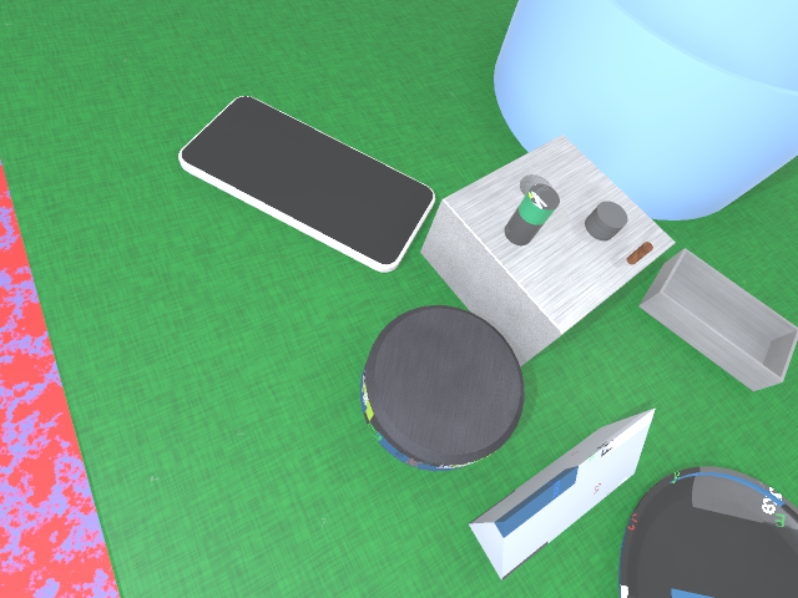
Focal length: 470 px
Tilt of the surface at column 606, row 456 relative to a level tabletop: 58 degrees
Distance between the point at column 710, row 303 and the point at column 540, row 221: 185 mm
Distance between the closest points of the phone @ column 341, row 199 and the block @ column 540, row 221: 8 mm
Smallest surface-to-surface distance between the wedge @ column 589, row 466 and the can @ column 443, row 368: 24 mm
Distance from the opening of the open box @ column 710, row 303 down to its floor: 20 mm
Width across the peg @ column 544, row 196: 16 mm
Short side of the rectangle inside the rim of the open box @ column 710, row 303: 44 mm
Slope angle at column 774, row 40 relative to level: 89 degrees
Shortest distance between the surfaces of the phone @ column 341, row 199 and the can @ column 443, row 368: 40 mm
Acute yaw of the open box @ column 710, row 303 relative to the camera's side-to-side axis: 39 degrees
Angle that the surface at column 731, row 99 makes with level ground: 90 degrees
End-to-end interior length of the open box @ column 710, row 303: 86 mm
